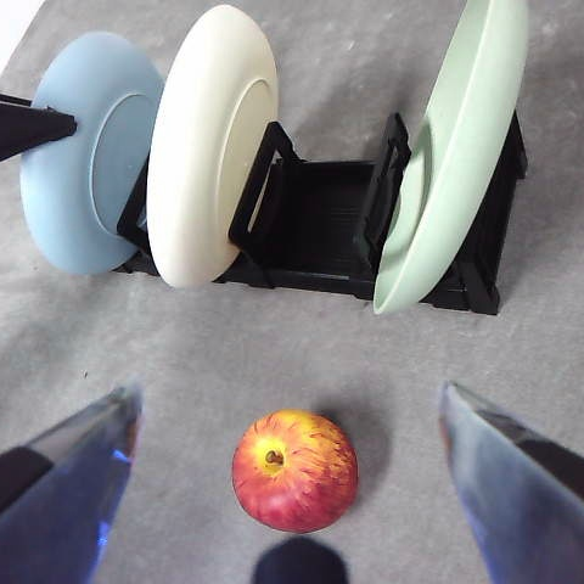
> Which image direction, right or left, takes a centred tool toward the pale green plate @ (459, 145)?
Right.
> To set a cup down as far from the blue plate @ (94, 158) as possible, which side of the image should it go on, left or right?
Right.
